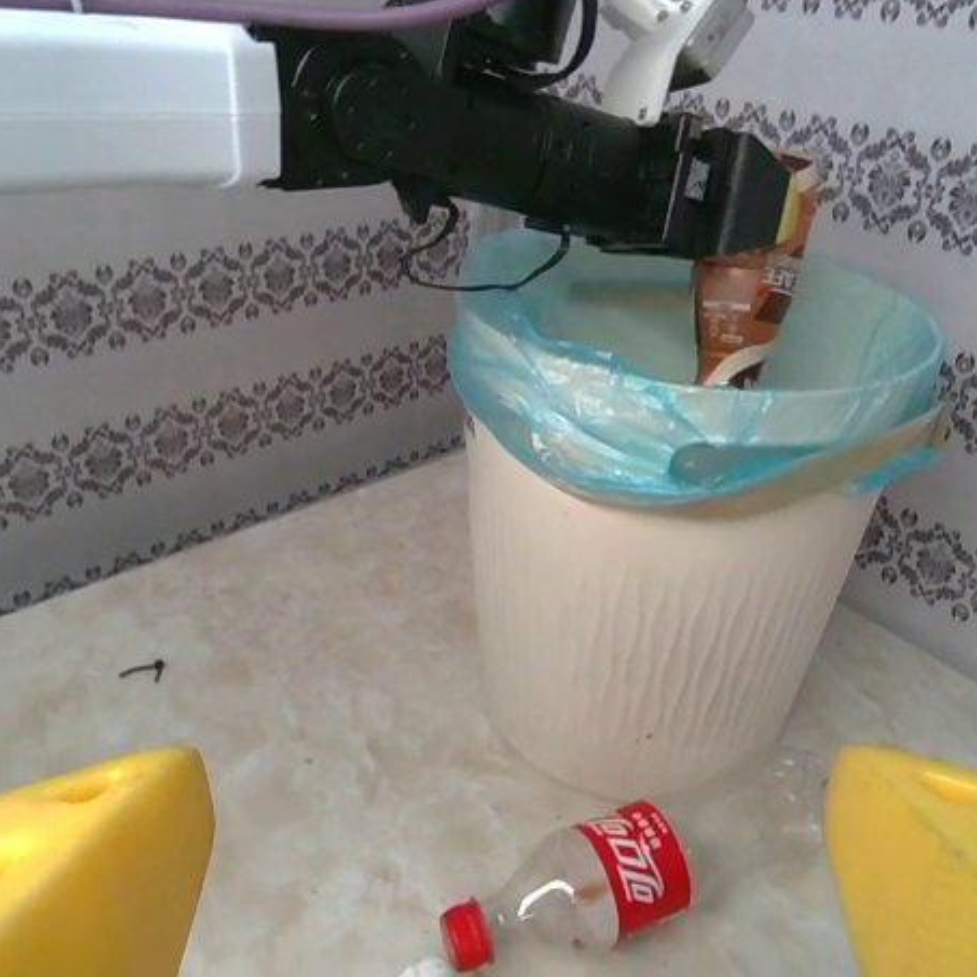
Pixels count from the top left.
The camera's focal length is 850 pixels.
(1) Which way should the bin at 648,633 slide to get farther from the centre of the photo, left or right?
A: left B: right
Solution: B: right
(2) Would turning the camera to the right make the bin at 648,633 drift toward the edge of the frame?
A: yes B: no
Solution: B: no
